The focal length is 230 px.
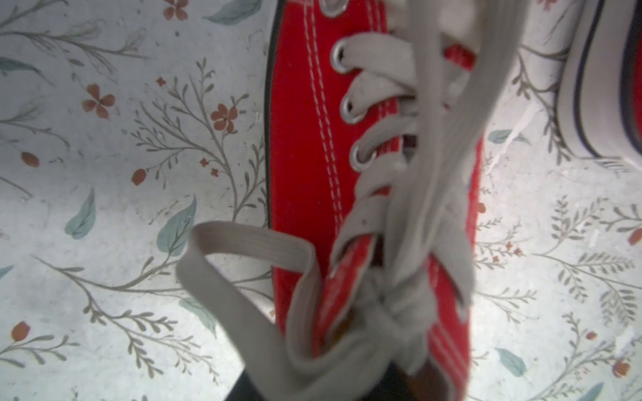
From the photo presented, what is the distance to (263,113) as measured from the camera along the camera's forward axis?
11.3cm

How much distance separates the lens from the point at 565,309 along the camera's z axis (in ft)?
0.45

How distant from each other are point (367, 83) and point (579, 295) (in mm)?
175

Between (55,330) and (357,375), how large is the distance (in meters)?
0.16

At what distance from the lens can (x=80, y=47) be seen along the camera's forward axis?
10.4 cm

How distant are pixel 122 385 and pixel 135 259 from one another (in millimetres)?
69

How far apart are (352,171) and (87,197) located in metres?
0.13

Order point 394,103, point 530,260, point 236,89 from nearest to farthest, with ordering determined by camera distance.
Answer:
point 394,103
point 236,89
point 530,260

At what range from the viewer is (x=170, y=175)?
0.11 meters

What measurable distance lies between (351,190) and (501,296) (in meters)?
0.12

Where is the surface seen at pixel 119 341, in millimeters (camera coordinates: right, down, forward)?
(-108, 71, 121)

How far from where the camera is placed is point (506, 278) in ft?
0.44

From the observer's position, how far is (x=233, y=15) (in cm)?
10.7

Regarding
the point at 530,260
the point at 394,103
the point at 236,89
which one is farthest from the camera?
the point at 530,260

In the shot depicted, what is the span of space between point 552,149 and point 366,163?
12.1cm

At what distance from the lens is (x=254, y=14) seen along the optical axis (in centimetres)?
10.7

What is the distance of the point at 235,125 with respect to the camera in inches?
4.43

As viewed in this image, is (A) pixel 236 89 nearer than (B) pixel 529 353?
Yes

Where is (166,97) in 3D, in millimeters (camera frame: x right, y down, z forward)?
(-73, -45, 109)

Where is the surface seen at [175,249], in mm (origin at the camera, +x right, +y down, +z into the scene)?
(-74, 24, 118)

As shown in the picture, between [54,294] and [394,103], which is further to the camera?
[54,294]

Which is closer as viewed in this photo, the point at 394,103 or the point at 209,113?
the point at 394,103

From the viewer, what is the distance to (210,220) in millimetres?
117
